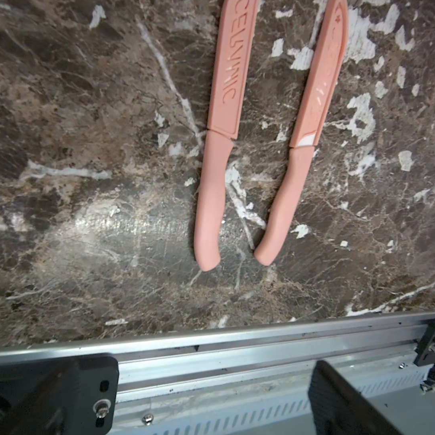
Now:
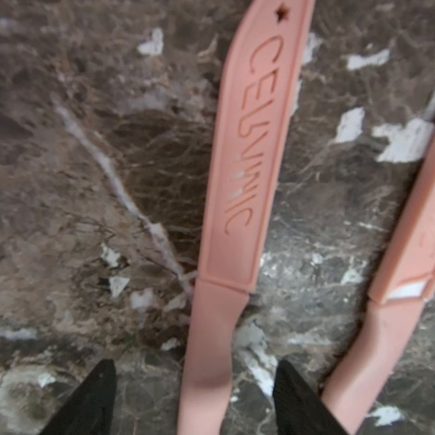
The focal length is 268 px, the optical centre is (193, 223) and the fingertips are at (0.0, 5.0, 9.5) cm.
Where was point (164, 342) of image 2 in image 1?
[186, 181]
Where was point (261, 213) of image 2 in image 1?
[240, 92]
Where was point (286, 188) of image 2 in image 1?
[250, 81]
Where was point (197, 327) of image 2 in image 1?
[207, 163]
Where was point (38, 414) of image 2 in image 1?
[106, 239]
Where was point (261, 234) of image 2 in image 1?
[240, 104]
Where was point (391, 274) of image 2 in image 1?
[299, 130]
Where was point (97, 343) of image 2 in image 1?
[148, 181]
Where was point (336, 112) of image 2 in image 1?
[271, 40]
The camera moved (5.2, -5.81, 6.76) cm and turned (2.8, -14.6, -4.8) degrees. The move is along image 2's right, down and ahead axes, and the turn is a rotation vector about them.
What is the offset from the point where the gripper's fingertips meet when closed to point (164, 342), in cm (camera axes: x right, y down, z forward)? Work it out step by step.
In image 1: (186, 181)
Lens distortion: small
With the camera's turn undone = (186, 181) rotated by (-2.8, 14.6, 4.8) degrees = (258, 196)
Disparity in y = 196 − 342 = -146 px
Pixels from centre = 196 − 223 = -27 px
Depth = (focal length × move down − pixels from centre × move ahead) ÷ disparity = (268 × (-5.81) − (-27) × 6.76) ÷ (-146) = (-1557.08 − (-182.52)) ÷ (-146) = -1374.56 ÷ (-146) = 9.4 cm
Right of the camera ≈ -1.0 cm
Down from the camera ≈ 3.9 cm
Offset = (right, down, depth) − fingertips = (-1.0, 3.9, 9.4) − (0.0, 5.0, 9.5) = (-1.0, -1.1, -0.1) cm
Between the fingers? maybe
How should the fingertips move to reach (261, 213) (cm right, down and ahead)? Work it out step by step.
In image 1: (240, 92)
Lens distortion: small, but non-square pixels can throw off triangulation
Estimated depth ≈ 8.1 cm
Right of the camera = (x − centre x) × depth ÷ focal length = (261 − 193) × 8.1 ÷ 268 = 2.1 cm
Down from the camera = (y − centre y) × depth ÷ focal length = (213 − 223) × 8.1 ÷ 268 = -0.3 cm
Offset = (right, down, depth) − fingertips = (2.1, -0.3, 8.1) − (0.0, 5.0, 9.5) = (2.1, -5.3, -1.4) cm
Between the fingers? no
